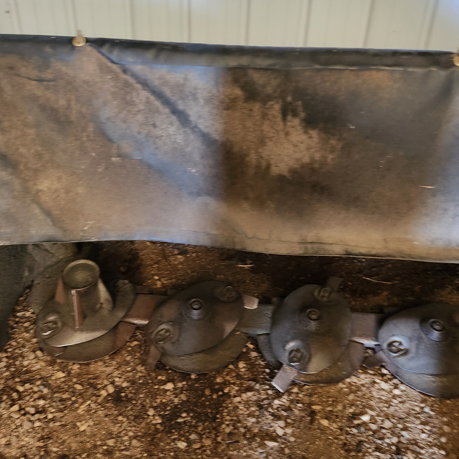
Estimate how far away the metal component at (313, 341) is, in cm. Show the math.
Endpoints: (259, 338), (377, 337)
Actual span ≈ 38.5 cm
Apparent span = √((377 − 259)² + (338 − 337)²) = 118 px
Focal length ≈ 500 px
Distance = focal length × actual span / apparent span = 500 × 38.5 / 118 = 163.1 cm
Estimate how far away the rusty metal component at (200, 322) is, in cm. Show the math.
Endpoints: (151, 343), (240, 294)
Actual span ≈ 34.2 cm
Apparent span = √((240 − 151)² + (343 − 294)²) = 102 px
Distance = focal length × actual span / apparent span = 500 × 34.2 / 102 = 167.6 cm
